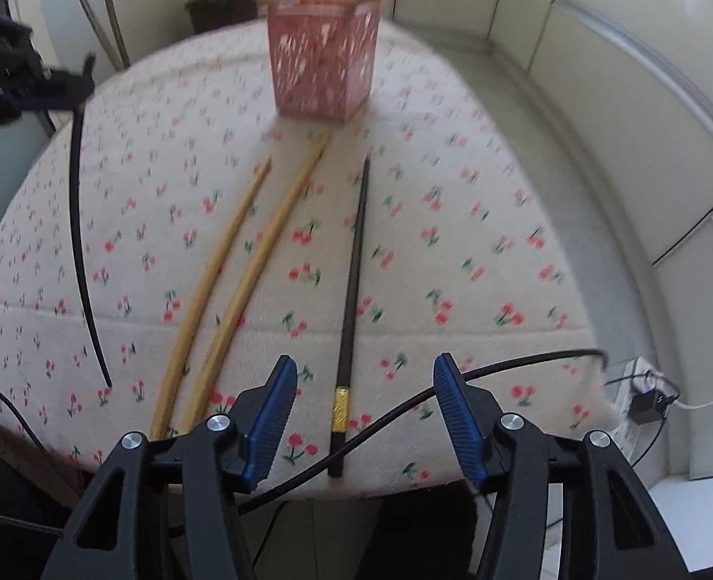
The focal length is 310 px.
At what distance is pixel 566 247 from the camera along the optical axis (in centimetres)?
50.8

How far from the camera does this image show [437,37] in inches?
36.48

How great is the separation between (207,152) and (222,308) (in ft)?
0.478

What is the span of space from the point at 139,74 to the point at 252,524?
705 mm

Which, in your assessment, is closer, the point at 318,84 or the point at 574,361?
the point at 574,361

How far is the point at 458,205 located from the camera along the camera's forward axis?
19.6 cm

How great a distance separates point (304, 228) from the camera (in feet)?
0.605

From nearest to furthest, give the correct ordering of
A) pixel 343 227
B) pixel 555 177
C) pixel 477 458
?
pixel 477 458
pixel 343 227
pixel 555 177

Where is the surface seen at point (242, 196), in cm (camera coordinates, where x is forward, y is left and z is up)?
(19.5, 7.8, 6.3)

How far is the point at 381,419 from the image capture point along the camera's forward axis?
13.5cm

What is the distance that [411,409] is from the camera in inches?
5.50

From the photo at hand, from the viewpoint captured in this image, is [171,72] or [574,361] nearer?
[574,361]

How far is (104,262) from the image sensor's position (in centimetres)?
17.1

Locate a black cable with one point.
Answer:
(422, 396)

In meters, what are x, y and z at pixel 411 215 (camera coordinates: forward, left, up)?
(0.191, -0.034, 0.047)

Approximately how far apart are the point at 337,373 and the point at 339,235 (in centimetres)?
8.1

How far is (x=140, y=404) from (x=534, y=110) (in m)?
1.111

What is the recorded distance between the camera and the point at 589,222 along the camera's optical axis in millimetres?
544
